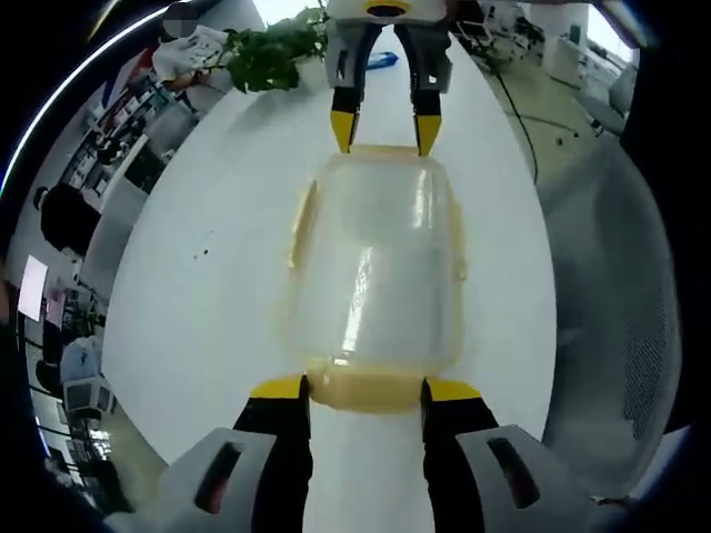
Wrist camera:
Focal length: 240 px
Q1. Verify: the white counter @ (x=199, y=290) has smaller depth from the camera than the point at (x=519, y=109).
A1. Yes

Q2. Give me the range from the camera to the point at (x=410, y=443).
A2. 21.5 centimeters

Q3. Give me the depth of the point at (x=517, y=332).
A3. 23.6 centimeters

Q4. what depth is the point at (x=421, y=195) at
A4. 20.0 centimeters

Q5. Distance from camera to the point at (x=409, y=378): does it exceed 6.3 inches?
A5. No

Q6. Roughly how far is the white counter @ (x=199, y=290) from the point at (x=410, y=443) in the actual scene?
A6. 42.3 centimeters

